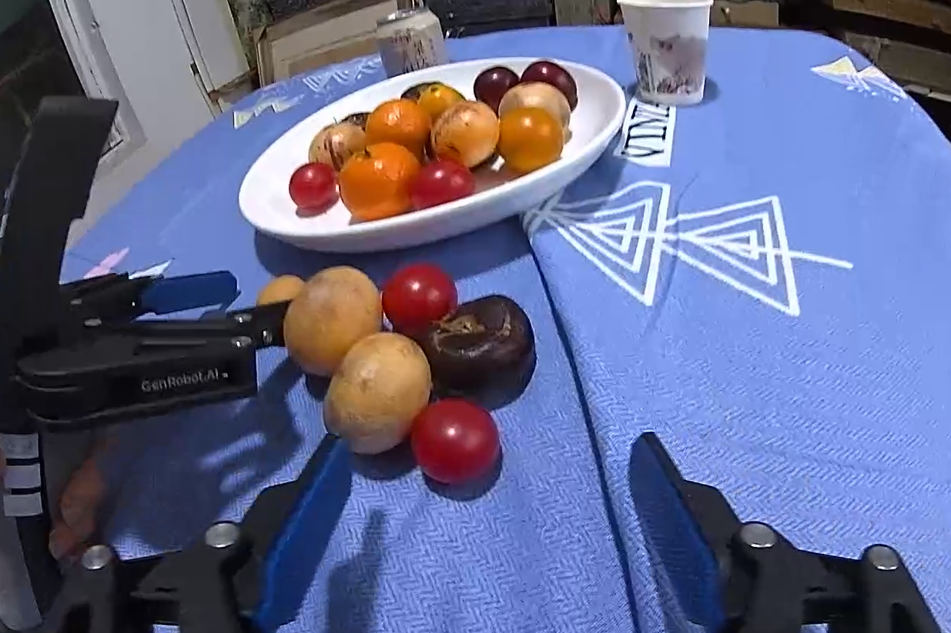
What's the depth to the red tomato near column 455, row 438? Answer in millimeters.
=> 135 millimeters.
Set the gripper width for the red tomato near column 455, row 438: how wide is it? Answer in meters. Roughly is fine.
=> 0.03 meters.
